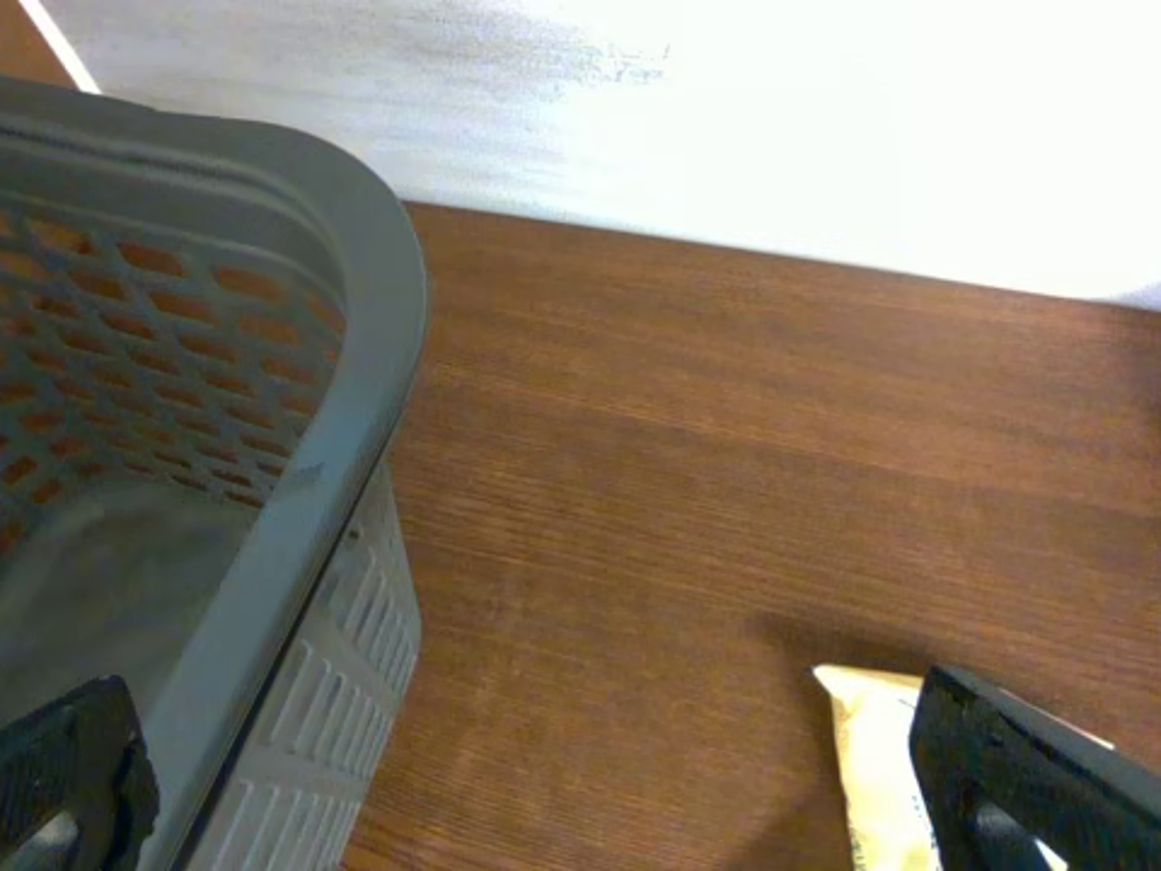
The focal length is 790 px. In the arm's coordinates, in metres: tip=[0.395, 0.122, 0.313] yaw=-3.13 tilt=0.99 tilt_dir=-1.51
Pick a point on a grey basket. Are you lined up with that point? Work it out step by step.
Grey basket: at (90, 289)
Going straight down, the gripper lands at: (578, 848)
Offset right in the image ~ -0.173 m
Offset up in the image ~ 0.174 m
Image right, in the arm's axes = (cos(yaw), sin(yaw)) = (cos(-3.13), sin(-3.13)) = (-1.000, -0.012)
Image up, in the arm's axes = (-sin(yaw), cos(yaw)) = (0.012, -1.000)
Move = offset right * image right + offset up * image up = -0.173 * (-1.000, -0.012) + 0.174 * (0.012, -1.000) = (0.175, -0.172) m
Target = tip + move = (0.395, 0.122) + (0.175, -0.172) = (0.570, -0.050) m
Length of the move = sqrt(0.175**2 + (-0.172)**2) = 0.245 m
Lined up (within 0.02 m)? 0.245 >= 0.02, so no
